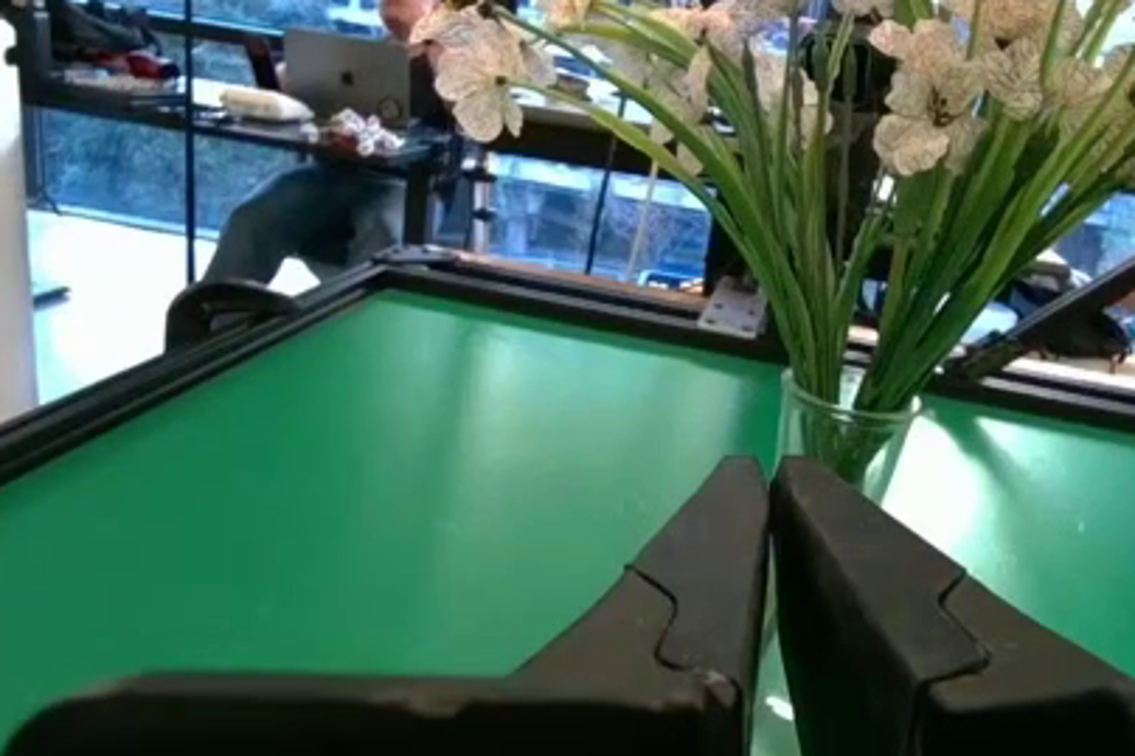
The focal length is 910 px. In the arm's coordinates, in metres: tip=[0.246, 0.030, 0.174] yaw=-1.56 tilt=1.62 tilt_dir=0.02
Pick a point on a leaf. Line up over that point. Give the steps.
Leaf: pixel (914, 7)
Spot straight below the gripper: below the picture
Gap right in the picture ≈ 0.043 m
Gap up in the picture ≈ 0.172 m
Picture right, in the arm's axes = (cos(yaw), sin(yaw)) = (cos(-1.56), sin(-1.56)) = (0.011, -1.000)
Picture up, in the arm's axes = (-sin(yaw), cos(yaw)) = (1.000, 0.011)
Move = gap right × picture right + gap up × picture up = 0.043 × (0.011, -1.000) + 0.172 × (1.000, 0.011) = (0.172, -0.041) m
New position = tip + move = (0.246, 0.030) + (0.172, -0.041) = (0.418, -0.011) m
Length of the move = √(0.172² + (-0.041)²) = 0.177 m
Lined up already (within 0.02 m)? 0.177 ≥ 0.02, so no
